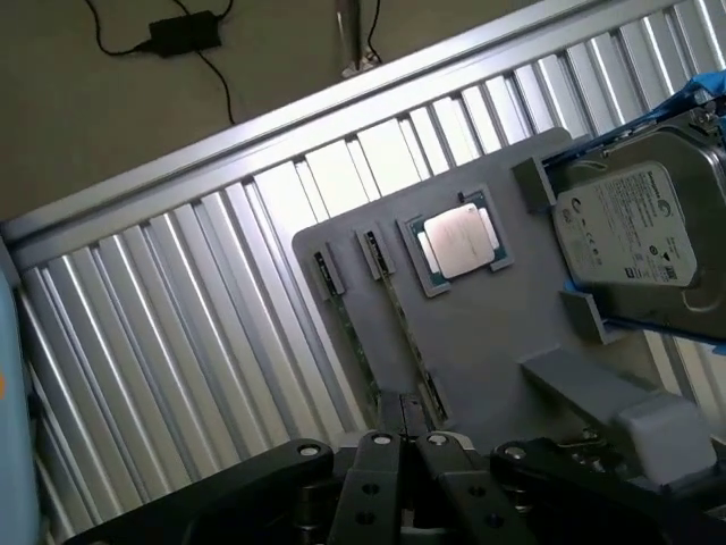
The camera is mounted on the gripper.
* **the ram at column 397, row 312 z distance from camera:** 30.8 centimeters
* **nearer to lens (pixel column 178, row 52 / the gray tray at column 489, row 330):** the gray tray at column 489, row 330
* **the CPU at column 461, row 244 camera distance:** 29.6 centimeters
* **measured distance the gray tray at column 489, row 330 to the CPU at column 461, row 244:** 6.5 centimeters
* **pixel column 520, row 50 depth value:** 31.2 centimeters
* **pixel column 664, row 294 depth value:** 21.9 centimeters
* **farthest of pixel column 196, row 178 and pixel column 593, row 316:** pixel column 196, row 178
